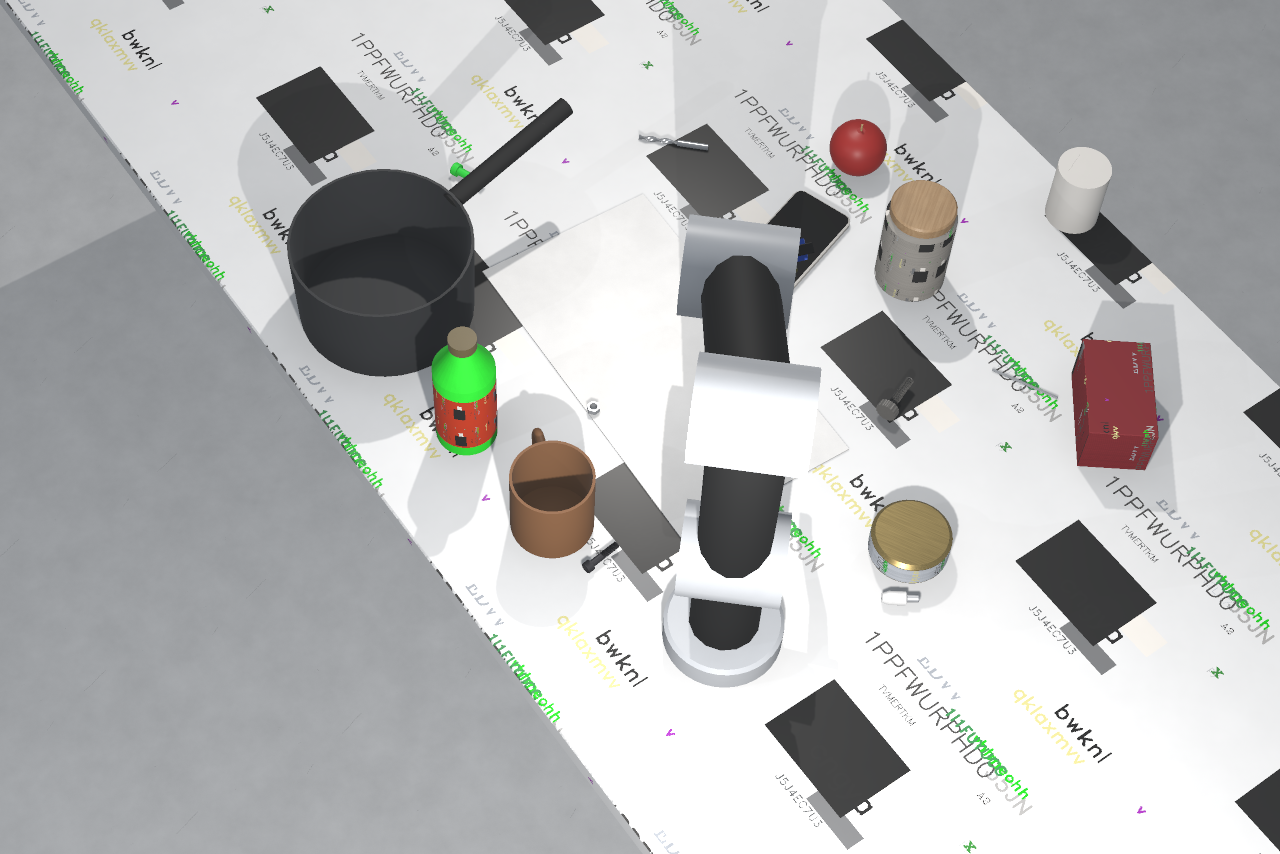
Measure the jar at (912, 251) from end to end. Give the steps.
Actual span: about 13.9 cm
Edges: (901, 299), (930, 181)
Span in pixels = sqrt((930 - 901)^2 + (299 - 181)^2) = 122 px
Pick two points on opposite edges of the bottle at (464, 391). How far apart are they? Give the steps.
Actual span: about 6.5 cm
Edges: (433, 392), (496, 390)
Span in pixels = sqrt((496 - 433)^2 + (392 - 390)^2) = 63 px
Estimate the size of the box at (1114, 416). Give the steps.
Actual span: about 13.7 cm
Edges: (1110, 341), (1118, 468)
Span in pixels = sqrt((1118 - 1110)^2 + (468 - 341)^2) = 127 px
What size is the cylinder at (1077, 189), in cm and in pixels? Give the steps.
Actual span: about 9.9 cm
Edges: (1064, 231), (1091, 148)
Span in pixels = sqrt((1091 - 1064)^2 + (231 - 148)^2) = 87 px
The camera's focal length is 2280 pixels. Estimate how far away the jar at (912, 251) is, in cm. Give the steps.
Distance from the camera = focal length * actual span / span in pixels = 2280 * 13.9 / 122 = 259.8 cm
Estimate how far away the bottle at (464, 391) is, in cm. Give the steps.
Distance from the camera = focal length * actual span / span in pixels = 2280 * 6.5 / 63 = 235.2 cm
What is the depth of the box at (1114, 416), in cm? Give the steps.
Distance from the camera = focal length * actual span / span in pixels = 2280 * 13.7 / 127 = 246.0 cm
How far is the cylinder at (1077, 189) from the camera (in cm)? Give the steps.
Distance from the camera = focal length * actual span / span in pixels = 2280 * 9.9 / 87 = 259.4 cm
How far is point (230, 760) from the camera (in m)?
3.047
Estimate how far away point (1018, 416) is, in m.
2.481
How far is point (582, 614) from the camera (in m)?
2.329
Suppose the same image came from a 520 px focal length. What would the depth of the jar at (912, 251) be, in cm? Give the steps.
Distance from the camera = focal length * actual span / span in pixels = 520 * 13.9 / 122 = 59.2 cm
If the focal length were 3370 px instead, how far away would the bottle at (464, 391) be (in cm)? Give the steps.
Distance from the camera = focal length * actual span / span in pixels = 3370 * 6.5 / 63 = 347.7 cm
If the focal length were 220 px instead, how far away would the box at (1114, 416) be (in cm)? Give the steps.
Distance from the camera = focal length * actual span / span in pixels = 220 * 13.7 / 127 = 23.7 cm
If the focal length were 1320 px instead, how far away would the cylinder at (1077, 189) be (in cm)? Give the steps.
Distance from the camera = focal length * actual span / span in pixels = 1320 * 9.9 / 87 = 150.2 cm
